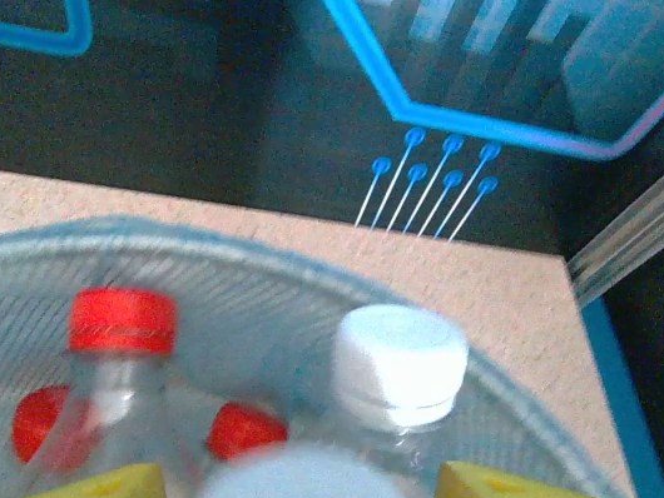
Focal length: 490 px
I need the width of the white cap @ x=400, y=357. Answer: 3.4 cm
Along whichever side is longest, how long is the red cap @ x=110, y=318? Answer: 2.9 cm
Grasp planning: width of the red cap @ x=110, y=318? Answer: 1.6 cm
